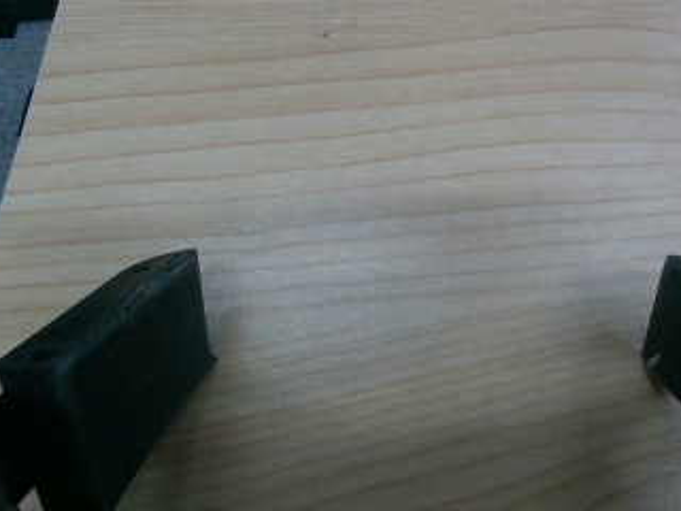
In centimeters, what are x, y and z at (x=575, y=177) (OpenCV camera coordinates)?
(6.1, -2.0, 11.4)

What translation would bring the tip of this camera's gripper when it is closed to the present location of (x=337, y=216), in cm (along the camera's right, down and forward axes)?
(-2.1, -1.7, 0.3)

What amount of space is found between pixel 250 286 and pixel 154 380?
0.126 ft

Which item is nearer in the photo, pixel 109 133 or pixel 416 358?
pixel 416 358

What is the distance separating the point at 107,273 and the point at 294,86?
70 mm

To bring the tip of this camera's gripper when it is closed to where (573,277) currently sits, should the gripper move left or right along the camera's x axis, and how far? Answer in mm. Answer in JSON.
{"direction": "right", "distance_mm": 34}

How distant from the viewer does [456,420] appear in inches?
3.64

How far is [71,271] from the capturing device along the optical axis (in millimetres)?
114

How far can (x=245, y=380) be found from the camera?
3.94 inches

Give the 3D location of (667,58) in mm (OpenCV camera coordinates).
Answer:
(97, -59, 128)

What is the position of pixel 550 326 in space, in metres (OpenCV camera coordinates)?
(0.047, 0.016, 0.099)

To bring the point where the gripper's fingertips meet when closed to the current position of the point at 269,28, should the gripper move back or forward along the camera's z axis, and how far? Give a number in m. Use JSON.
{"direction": "forward", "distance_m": 0.031}

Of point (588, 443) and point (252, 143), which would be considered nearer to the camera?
point (588, 443)

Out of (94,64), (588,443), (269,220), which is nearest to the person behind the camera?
(588,443)

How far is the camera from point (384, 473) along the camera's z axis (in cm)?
9.0

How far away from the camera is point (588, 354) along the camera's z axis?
9.6 cm

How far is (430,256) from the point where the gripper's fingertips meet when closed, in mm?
8

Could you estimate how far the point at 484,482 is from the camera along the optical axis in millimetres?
87

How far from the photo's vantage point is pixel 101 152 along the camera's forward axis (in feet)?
0.419

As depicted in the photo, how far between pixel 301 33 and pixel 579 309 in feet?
0.366

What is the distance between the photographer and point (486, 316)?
3.98 inches

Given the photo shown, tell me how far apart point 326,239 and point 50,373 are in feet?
0.217

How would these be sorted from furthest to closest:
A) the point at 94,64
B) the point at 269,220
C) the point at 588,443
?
the point at 94,64
the point at 269,220
the point at 588,443

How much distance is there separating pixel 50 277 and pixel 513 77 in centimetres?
13.1

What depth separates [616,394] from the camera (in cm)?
9.2
